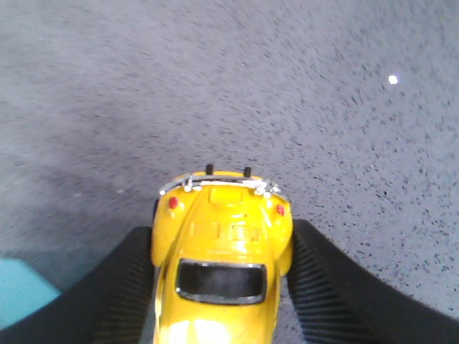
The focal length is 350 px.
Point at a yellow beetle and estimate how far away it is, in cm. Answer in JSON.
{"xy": [222, 246], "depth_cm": 9.6}
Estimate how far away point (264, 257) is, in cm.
9.8
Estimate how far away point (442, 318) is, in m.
0.066
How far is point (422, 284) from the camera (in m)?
0.241
